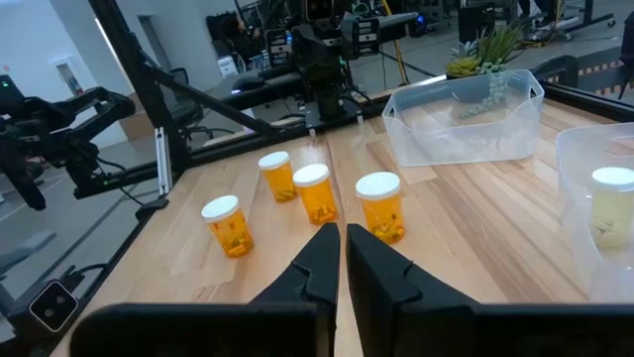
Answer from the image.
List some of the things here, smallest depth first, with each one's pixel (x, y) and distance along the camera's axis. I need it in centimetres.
clear plastic bin: [606, 274]; 19.5 cm
clear bottle white lid: [613, 178]; 24.1 cm
orange pill bottle: [378, 192]; 31.6 cm
clear bottle white lid: [379, 185]; 32.6 cm
orange pill bottle: [224, 217]; 37.0 cm
clear bottle white lid: [220, 208]; 37.6 cm
orange pill bottle: [313, 184]; 38.1 cm
clear bottle white lid: [312, 175]; 38.8 cm
orange pill bottle: [275, 167]; 45.8 cm
clear bottle white lid: [273, 161]; 46.7 cm
green succulent plant: [498, 84]; 50.6 cm
clear plastic bin: [487, 117]; 54.3 cm
green succulent plant: [496, 47]; 58.3 cm
green succulent plant: [486, 67]; 58.6 cm
green succulent plant: [467, 66]; 60.7 cm
green succulent plant: [470, 49]; 63.1 cm

